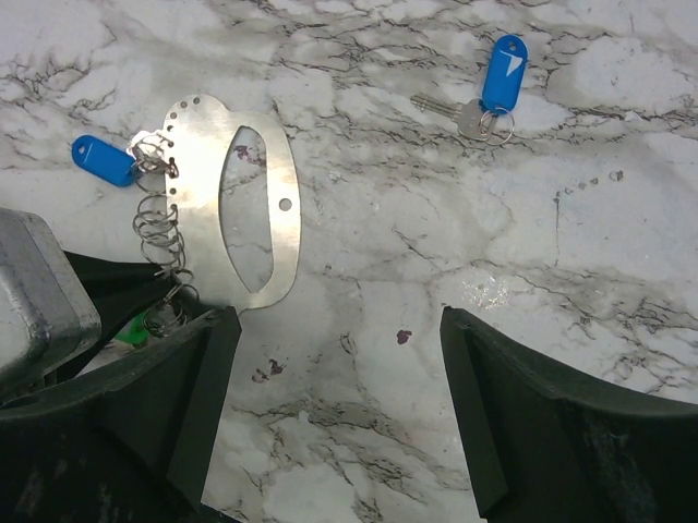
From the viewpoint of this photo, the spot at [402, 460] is 24.8 cm away.
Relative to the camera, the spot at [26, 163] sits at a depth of 28.1 cm.
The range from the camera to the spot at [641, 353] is 24.0 cm.
